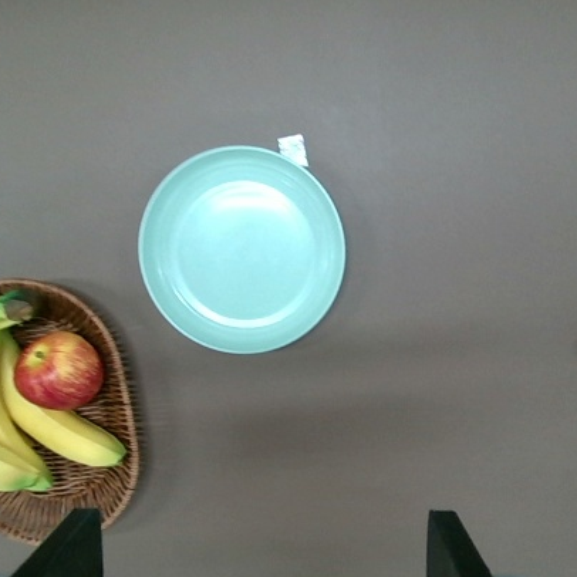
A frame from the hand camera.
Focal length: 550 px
Imagine a barrier running down the right edge of the frame. Which would be nearer to it sideways, the small white tag at <292, 147> or the red-yellow apple?
=> the small white tag
If the left arm grips the plate at <242, 235> across its width and the right arm grips the red-yellow apple the same way, which arm's gripper is open narrower, right arm or left arm?
=> right arm
Cropping in from just one edge, from which edge, bottom or top, would the red-yellow apple survive longer than the small white tag at <292, 147>?
=> top
To slide the red-yellow apple toward the small white tag at <292, 147>, which way do I push it, right or left, from the camera's view?
=> right
Someone mistakenly called the bigger of these two the smaller one. Which did they call smaller, the plate at <242, 235> or the red-yellow apple?
=> the plate
